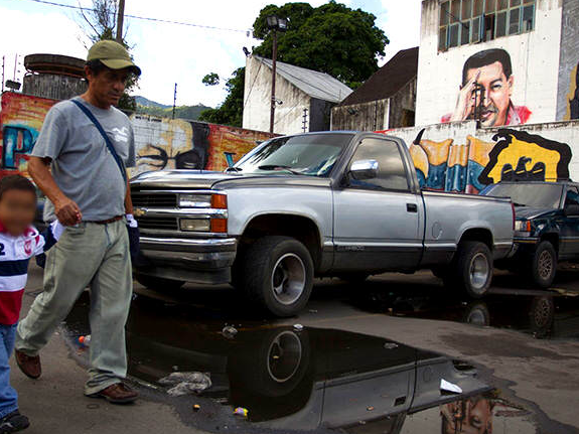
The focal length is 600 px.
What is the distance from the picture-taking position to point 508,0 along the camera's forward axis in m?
25.0

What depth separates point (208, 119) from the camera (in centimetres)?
4773

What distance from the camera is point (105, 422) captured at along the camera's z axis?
10.4 feet

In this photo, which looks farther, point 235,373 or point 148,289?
point 148,289

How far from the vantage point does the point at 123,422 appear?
3167 mm

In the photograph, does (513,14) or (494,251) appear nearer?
(494,251)

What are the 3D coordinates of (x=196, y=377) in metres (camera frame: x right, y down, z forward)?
(-0.60, 1.03, 3.89)

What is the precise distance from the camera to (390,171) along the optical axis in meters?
7.07

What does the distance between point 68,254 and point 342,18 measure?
140 ft

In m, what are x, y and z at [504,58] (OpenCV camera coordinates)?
(8.89, -6.52, 24.76)

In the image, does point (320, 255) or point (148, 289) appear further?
point (148, 289)

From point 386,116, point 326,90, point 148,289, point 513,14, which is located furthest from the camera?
point 326,90

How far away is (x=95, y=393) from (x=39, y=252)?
0.91 m

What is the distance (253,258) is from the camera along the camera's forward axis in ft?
18.7

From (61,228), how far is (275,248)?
2.66 meters

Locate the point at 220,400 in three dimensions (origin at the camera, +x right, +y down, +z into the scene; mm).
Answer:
(-409, 1080, 3554)

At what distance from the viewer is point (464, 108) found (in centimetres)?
2601

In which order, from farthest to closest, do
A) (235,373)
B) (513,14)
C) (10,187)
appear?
(513,14) → (235,373) → (10,187)

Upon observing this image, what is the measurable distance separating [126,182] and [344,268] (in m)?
3.36

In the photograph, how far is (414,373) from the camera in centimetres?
429

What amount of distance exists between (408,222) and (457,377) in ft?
9.70

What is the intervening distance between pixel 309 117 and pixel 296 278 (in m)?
29.0

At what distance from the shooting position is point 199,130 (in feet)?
64.0
